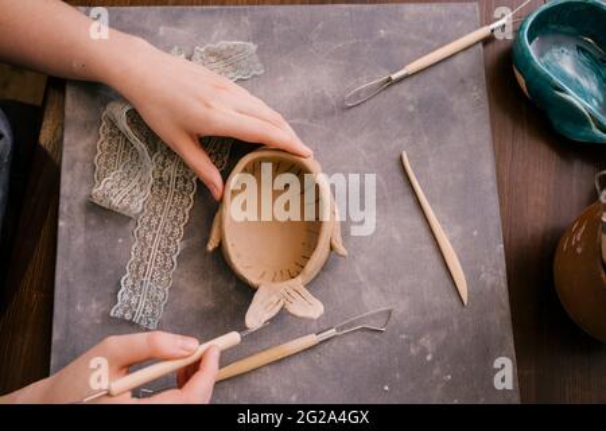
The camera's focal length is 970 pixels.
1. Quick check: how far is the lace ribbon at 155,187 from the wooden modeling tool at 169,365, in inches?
7.1 inches
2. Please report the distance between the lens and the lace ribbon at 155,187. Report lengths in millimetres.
887 millimetres
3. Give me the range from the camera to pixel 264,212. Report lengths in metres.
0.865 metres
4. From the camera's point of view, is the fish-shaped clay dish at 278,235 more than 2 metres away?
no
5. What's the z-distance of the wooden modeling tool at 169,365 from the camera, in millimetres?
784 millimetres
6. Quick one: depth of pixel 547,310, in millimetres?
862 millimetres
